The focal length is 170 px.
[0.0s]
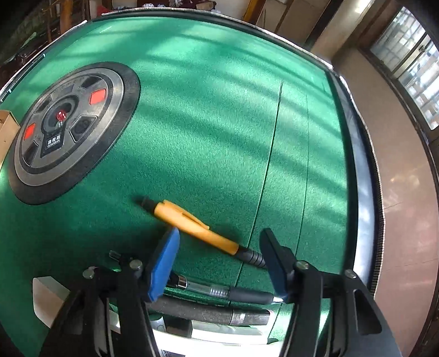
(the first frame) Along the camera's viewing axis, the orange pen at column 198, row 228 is 12 centimeters out.
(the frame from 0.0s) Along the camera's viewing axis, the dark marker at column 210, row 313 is 9 centimeters out.
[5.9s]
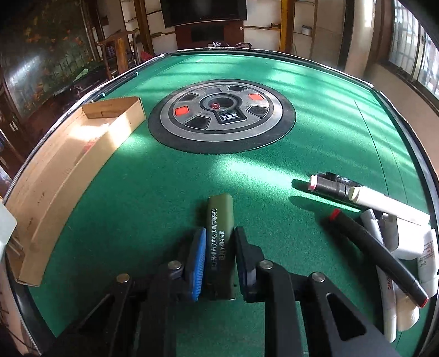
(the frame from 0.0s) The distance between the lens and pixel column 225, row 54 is 24 centimeters.
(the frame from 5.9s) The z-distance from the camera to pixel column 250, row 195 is 15 centimeters.
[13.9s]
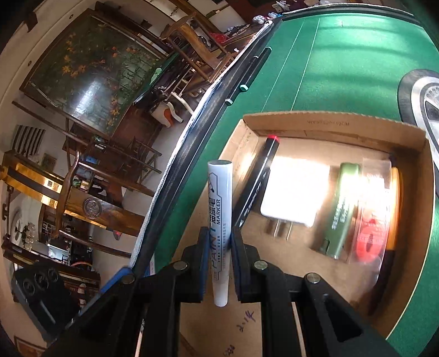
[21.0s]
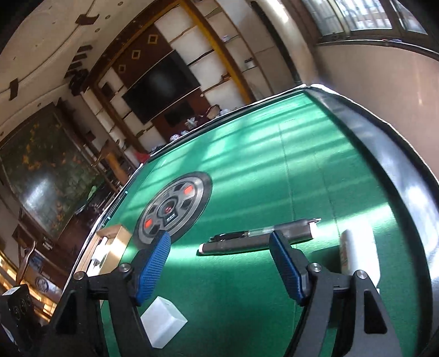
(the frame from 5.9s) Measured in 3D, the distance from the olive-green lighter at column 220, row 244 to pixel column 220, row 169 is 9 centimeters.
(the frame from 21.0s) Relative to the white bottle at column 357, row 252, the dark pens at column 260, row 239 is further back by 9 centimeters.
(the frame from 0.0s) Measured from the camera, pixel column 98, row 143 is 14 centimeters away.
